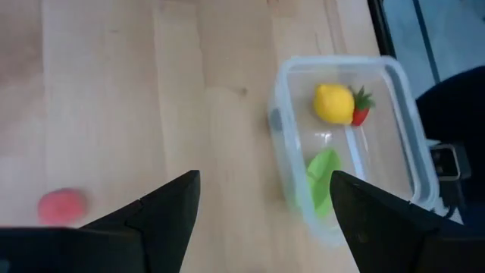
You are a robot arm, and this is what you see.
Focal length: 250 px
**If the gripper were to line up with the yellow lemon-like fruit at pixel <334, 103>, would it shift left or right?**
Relative to the gripper, the yellow lemon-like fruit at pixel <334, 103> is on the right.

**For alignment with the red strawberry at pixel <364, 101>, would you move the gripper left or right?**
In this image, the red strawberry at pixel <364, 101> sits on the gripper's right.

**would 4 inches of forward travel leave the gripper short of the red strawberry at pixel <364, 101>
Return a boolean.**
true

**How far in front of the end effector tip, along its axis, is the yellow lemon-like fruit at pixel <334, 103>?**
Depth-wise, along the approach, the yellow lemon-like fruit at pixel <334, 103> lies in front of the fingers by 6.8 inches.

